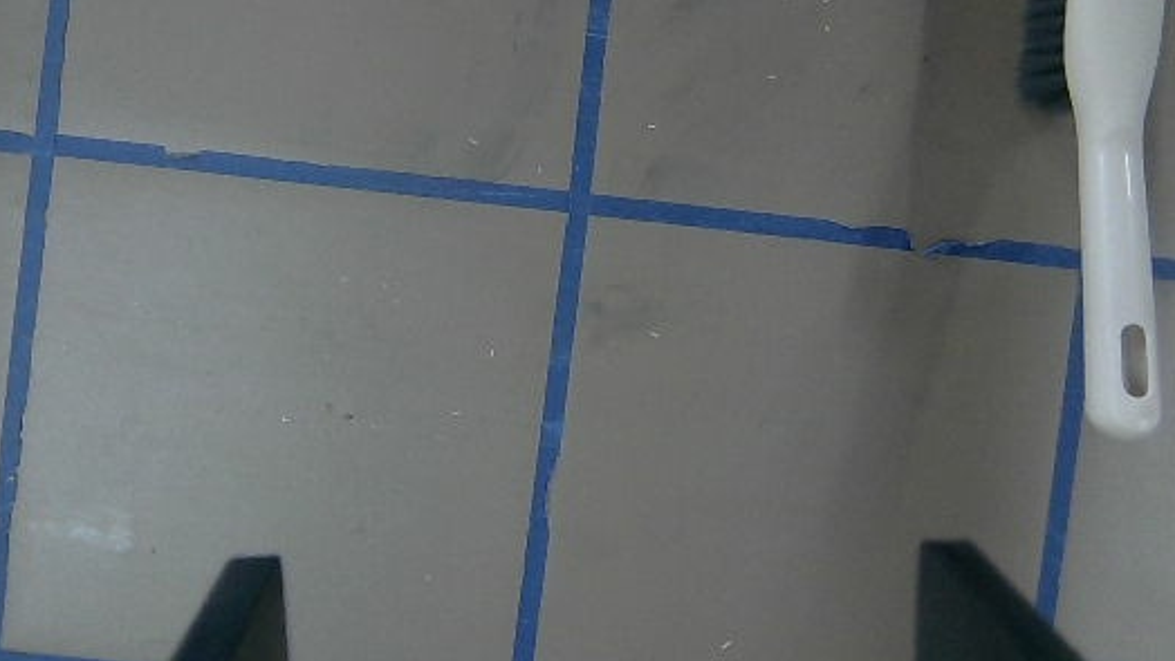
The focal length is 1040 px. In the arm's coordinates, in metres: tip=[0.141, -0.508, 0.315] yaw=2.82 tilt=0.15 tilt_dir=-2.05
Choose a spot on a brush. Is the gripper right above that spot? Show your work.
Brush: at (1106, 86)
Going straight down, the gripper lands at: (534, 357)
Error right in the picture ≈ 0.233 m
Error up in the picture ≈ 0.109 m
Picture right, in the arm's axes = (cos(yaw), sin(yaw)) = (cos(2.82), sin(2.82)) = (-0.949, 0.316)
Picture up, in the arm's axes = (-sin(yaw), cos(yaw)) = (-0.316, -0.949)
Move = error right × picture right + error up × picture up = 0.233 × (-0.949, 0.316) + 0.109 × (-0.316, -0.949) = (-0.256, -0.030) m
Target = tip + move = (0.141, -0.508) + (-0.256, -0.030) = (-0.115, -0.538) m
Length of the move = √((-0.256)² + (-0.030)²) = 0.258 m
Lined up (within 0.02 m)? 0.258 ≥ 0.02, so no
